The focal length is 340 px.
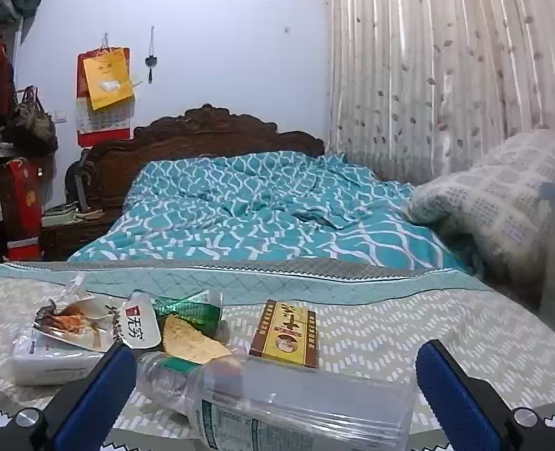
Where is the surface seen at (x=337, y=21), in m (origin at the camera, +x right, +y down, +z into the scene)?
(0.445, -1.543, 2.227)

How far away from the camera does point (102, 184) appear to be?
6.587ft

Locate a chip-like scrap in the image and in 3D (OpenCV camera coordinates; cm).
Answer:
[187,341], at (-8.6, 11.0, 30.6)

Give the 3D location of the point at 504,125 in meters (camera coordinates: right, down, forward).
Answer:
(0.911, -0.424, 1.128)

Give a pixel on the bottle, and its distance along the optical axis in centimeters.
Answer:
(276, 419), 16.0 centimeters

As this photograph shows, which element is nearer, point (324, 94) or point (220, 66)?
point (220, 66)

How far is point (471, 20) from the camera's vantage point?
115.1 cm

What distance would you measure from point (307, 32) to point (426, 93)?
125.5 cm

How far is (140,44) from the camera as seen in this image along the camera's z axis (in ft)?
6.452

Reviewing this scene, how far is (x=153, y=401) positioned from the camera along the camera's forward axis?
0.242 metres

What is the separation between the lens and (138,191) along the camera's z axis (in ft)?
5.656

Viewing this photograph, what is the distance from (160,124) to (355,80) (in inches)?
52.29

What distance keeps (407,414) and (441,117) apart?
1641 mm

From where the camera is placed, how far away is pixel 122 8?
1859 millimetres

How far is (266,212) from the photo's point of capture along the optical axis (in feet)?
4.003

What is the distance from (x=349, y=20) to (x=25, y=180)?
7.664 feet

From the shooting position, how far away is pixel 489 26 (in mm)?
1065

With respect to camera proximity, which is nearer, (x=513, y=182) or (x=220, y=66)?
(x=513, y=182)

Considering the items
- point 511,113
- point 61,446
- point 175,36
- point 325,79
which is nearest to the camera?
point 61,446
